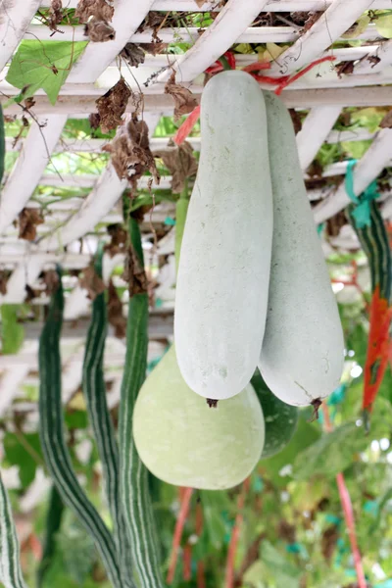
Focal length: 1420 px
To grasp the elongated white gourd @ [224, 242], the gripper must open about 0.12 m.
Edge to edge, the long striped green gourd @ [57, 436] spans 0.04 m.
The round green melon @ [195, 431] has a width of 0.23 m.
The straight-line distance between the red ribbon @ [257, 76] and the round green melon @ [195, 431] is 0.61 m.
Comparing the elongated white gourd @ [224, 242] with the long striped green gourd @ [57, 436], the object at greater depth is the long striped green gourd.
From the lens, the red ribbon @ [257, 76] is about 2.27 m away.
